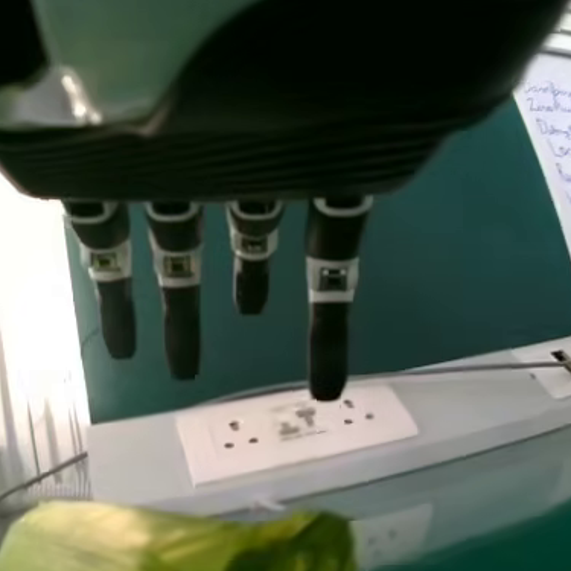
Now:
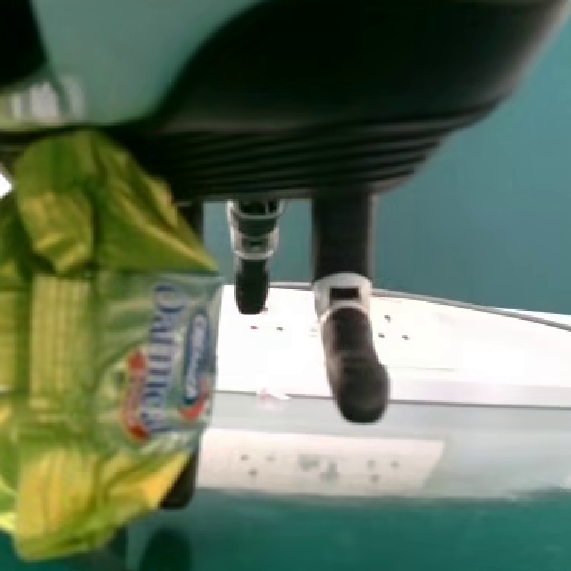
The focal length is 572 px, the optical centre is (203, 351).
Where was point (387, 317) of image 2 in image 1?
[349, 402]
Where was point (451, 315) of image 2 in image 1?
[404, 384]
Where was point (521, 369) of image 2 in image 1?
[482, 415]
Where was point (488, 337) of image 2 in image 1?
[443, 394]
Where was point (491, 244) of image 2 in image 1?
[420, 305]
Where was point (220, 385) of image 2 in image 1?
[213, 511]
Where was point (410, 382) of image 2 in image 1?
[385, 458]
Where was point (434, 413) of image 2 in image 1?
[419, 482]
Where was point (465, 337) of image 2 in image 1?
[422, 401]
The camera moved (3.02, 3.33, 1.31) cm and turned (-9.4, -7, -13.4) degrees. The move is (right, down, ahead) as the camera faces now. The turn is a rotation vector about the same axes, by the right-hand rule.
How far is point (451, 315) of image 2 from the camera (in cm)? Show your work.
Match in image 1: (404, 384)
Lens distortion: too large to triangulate
Depth by eye: about 53.0 cm
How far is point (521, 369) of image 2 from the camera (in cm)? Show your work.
Match in image 1: (482, 415)
Lens distortion: too large to triangulate
Depth by eye: about 48.9 cm
